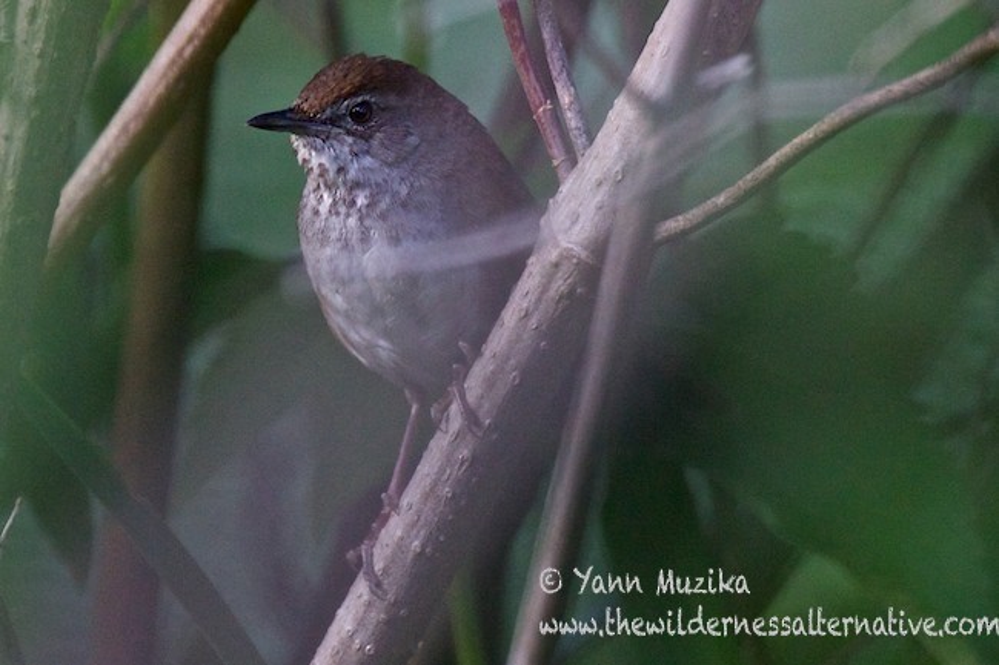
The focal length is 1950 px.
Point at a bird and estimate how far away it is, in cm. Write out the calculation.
Pixel: (404, 234)
Opposite edges: (377, 59), (381, 588)
Size in the image = sqrt((381 - 377)^2 + (588 - 59)^2) = 529 px
Real size ≈ 9.5 cm
Depth = focal length * real size / size in the image = 1950 * 9.5 / 529 = 35.0 cm
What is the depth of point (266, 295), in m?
0.368
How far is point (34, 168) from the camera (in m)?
0.319
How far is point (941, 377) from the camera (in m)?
0.318
